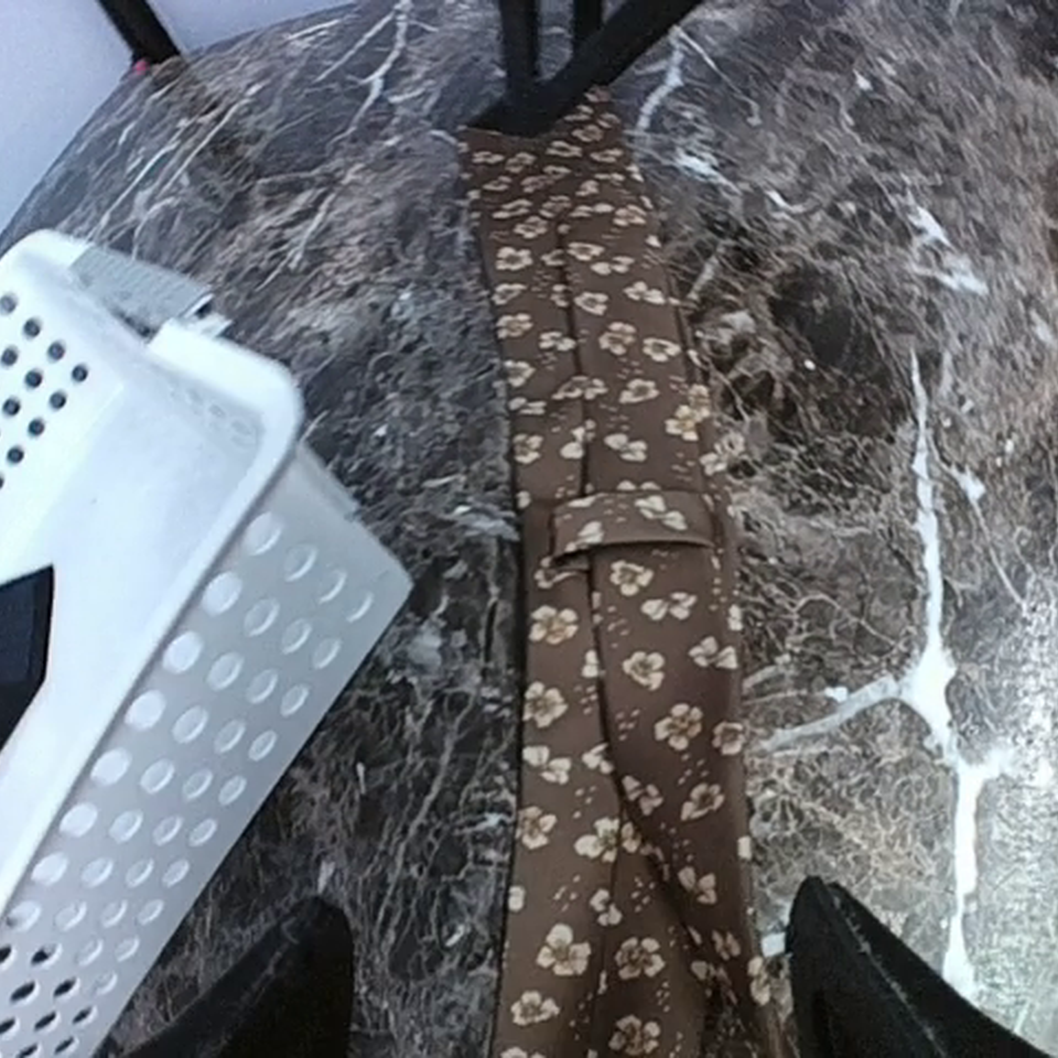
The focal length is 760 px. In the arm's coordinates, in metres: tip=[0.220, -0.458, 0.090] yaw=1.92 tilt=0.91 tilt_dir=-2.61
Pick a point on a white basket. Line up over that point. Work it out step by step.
White basket: at (76, 446)
Where the gripper would land: (647, 912)
Offset right in the picture ≈ -0.231 m
Offset up in the picture ≈ 0.168 m
Picture right, in the arm's axes = (cos(yaw), sin(yaw)) = (cos(1.92), sin(1.92)) = (-0.342, 0.940)
Picture up, in the arm's axes = (-sin(yaw), cos(yaw)) = (-0.940, -0.342)
Move = offset right * picture right + offset up * picture up = -0.231 * (-0.342, 0.940) + 0.168 * (-0.940, -0.342) = (-0.079, -0.275) m
New position = tip + move = (0.220, -0.458) + (-0.079, -0.275) = (0.141, -0.733) m
Distance to move = sqrt((-0.079)^2 + (-0.275)^2) = 0.286 m
Lined up already (within 0.02 m)? 0.286 >= 0.02, so no
